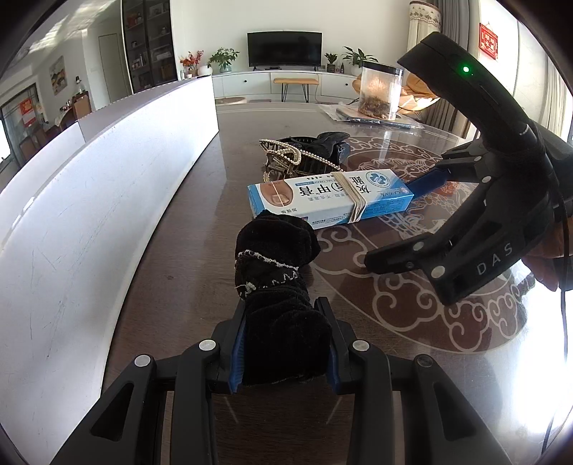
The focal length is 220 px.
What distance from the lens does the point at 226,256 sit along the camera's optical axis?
0.16 meters

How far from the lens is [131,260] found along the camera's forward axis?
140 millimetres

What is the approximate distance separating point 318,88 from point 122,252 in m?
2.75

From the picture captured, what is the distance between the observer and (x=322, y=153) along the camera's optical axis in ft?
0.67

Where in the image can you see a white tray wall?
(90,215)

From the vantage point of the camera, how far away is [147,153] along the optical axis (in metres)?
0.14

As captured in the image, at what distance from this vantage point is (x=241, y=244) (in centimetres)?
11.3

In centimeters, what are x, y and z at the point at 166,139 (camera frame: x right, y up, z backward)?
(-10.9, 10.3, -17.0)

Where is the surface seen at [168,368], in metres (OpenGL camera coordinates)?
(-0.044, -0.047, -0.068)

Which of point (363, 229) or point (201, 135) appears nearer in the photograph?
point (363, 229)

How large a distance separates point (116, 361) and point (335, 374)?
13.6 centimetres

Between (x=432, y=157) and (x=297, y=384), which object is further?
(x=432, y=157)

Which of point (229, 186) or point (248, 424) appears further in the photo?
point (229, 186)

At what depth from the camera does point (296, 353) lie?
8.4 centimetres

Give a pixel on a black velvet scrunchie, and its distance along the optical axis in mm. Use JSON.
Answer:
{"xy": [275, 286], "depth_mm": 102}

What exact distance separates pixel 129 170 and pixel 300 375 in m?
0.17

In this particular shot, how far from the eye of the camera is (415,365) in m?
0.06

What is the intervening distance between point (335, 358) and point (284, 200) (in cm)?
11.3

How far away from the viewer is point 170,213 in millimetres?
188
